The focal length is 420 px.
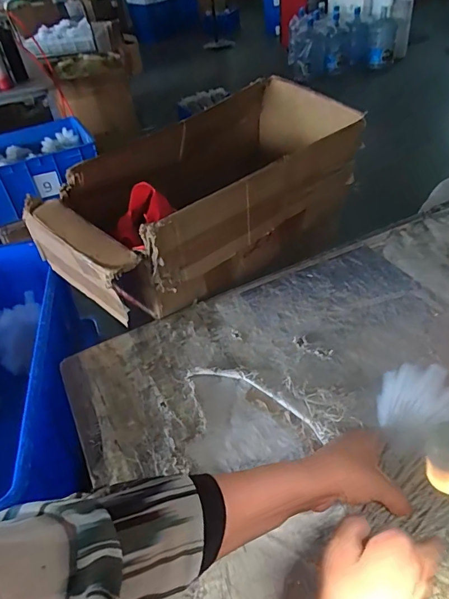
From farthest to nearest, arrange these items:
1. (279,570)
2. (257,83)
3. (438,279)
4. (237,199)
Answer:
(257,83) > (438,279) > (237,199) > (279,570)

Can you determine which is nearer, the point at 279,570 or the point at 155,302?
the point at 279,570

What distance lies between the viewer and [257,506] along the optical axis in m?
0.35

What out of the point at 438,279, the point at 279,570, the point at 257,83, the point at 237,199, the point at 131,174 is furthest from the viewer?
the point at 257,83

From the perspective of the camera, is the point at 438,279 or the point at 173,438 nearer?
the point at 173,438

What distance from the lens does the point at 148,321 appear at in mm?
706

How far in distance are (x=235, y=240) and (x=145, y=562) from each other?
0.47m

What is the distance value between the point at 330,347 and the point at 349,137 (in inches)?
14.68

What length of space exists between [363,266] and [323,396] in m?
0.30

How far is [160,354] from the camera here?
0.64m

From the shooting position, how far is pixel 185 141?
2.611 feet

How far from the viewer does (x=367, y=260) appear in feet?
2.48

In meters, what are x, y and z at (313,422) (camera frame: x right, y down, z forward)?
(0.108, 0.150, 0.515)

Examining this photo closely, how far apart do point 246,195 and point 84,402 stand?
14.89 inches

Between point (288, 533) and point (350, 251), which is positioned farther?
point (350, 251)

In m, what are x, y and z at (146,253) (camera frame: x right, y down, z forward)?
(-0.109, -0.065, 0.596)

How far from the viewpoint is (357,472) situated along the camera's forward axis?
378 millimetres

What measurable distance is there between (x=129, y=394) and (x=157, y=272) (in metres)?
0.17

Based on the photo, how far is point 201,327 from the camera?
2.190 ft

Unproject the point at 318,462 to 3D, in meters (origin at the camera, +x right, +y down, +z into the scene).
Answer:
(0.083, 0.144, 0.375)

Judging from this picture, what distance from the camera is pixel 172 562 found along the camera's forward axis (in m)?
0.32

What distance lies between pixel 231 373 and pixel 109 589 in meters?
0.33

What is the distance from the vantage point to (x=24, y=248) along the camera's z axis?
2.847 feet
